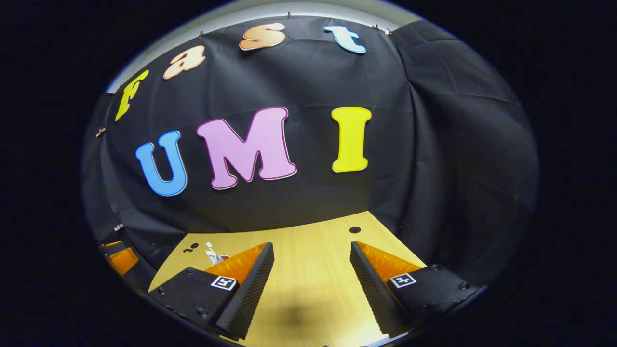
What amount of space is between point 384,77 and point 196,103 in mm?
804

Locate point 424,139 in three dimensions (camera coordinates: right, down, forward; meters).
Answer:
(0.587, -0.225, 0.609)

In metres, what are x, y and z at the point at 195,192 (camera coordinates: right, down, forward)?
(-0.495, 0.071, 0.541)

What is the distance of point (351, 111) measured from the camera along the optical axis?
0.551 m

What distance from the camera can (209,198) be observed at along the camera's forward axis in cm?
56.9

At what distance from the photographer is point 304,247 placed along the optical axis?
2.013ft

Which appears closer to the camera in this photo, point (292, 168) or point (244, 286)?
point (244, 286)

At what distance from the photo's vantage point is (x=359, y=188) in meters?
0.711

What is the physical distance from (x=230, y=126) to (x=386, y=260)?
0.585m

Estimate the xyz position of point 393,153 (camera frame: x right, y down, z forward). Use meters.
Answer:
(0.413, -0.135, 0.674)

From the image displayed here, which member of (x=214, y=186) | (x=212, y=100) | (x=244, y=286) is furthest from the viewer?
(x=214, y=186)

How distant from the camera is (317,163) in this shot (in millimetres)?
613

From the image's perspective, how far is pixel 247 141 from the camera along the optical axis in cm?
51.8

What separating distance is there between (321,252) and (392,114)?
76.5 cm

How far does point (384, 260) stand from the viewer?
99 millimetres

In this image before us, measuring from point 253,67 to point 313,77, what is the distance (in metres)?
0.231

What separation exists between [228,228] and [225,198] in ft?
0.659

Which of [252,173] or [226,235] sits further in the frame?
[226,235]

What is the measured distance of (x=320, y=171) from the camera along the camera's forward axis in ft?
2.076

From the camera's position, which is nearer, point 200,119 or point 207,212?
point 200,119

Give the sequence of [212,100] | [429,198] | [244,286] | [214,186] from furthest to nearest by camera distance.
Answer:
1. [429,198]
2. [214,186]
3. [212,100]
4. [244,286]

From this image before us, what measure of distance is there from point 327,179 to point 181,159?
639 mm

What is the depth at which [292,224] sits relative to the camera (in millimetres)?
722
